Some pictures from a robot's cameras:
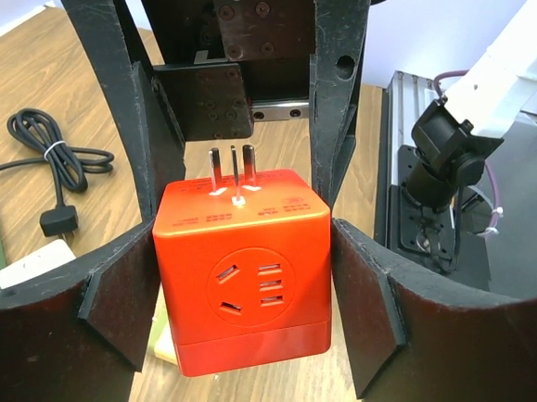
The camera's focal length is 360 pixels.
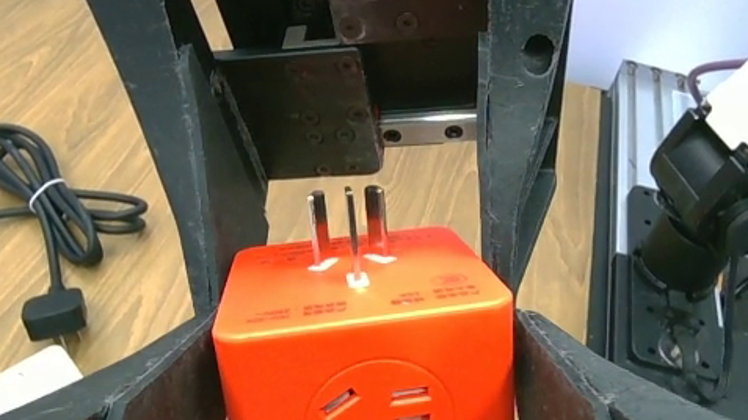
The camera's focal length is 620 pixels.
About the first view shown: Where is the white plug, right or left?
Left
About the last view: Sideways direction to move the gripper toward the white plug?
Left
